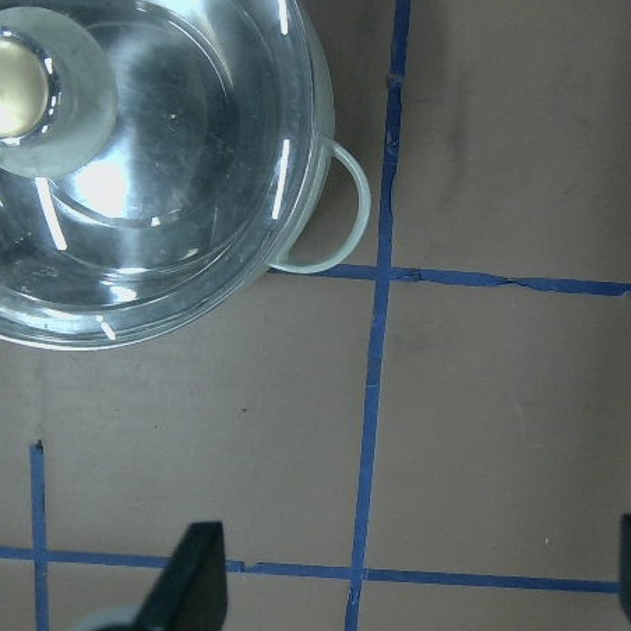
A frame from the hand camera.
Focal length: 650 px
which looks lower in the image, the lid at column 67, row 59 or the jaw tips The jaw tips.
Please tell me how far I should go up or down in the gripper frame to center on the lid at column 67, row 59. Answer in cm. 14.6 centimetres up.
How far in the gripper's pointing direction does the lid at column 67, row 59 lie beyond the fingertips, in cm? 11.7 centimetres.
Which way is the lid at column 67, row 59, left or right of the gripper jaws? Left.
